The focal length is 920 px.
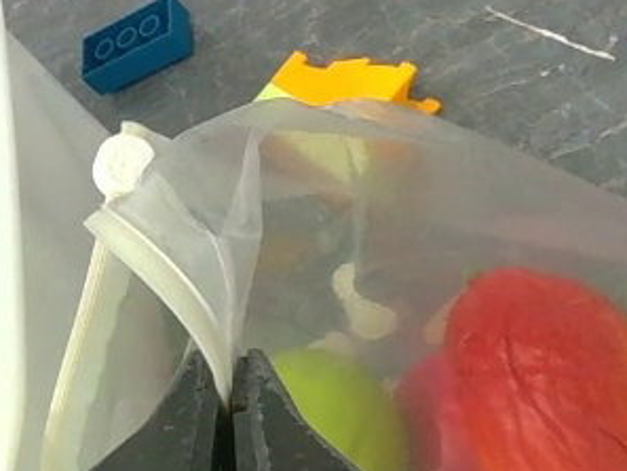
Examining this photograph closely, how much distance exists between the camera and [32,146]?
32.1 centimetres

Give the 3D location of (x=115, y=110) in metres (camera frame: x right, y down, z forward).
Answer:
(-0.115, -0.072, 0.522)

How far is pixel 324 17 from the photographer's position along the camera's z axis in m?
0.475

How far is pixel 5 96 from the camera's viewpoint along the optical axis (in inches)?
12.54

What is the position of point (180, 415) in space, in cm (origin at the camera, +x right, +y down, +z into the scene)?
(-1.6, 2.2, 11.0)

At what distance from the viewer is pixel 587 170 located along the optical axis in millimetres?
367

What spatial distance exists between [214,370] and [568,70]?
0.301 m

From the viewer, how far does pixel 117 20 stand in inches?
20.47

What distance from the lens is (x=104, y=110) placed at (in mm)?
526

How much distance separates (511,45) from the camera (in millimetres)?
412

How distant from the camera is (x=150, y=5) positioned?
1.685 feet

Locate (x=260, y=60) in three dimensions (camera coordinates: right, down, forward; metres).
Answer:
(-0.029, -0.092, 0.484)

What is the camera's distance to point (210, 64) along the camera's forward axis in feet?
1.648
